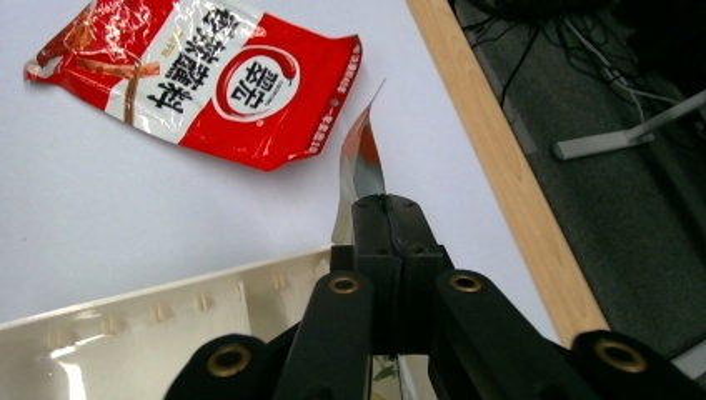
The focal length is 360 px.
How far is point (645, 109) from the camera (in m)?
1.559
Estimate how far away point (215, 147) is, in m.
0.264
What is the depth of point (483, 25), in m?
1.453
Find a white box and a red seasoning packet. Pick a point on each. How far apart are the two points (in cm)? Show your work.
White box: at (167, 325), depth ≈ 22.5 cm
Red seasoning packet: at (200, 79), depth ≈ 29.0 cm
Offset across the image ≈ 17.7 cm
Depth offset = 29.0 − 22.5 = 6.5 cm
Straight-line distance = √(offset across the image² + depth offset²) = √(17.7² + 6.5²) = 18.9 cm
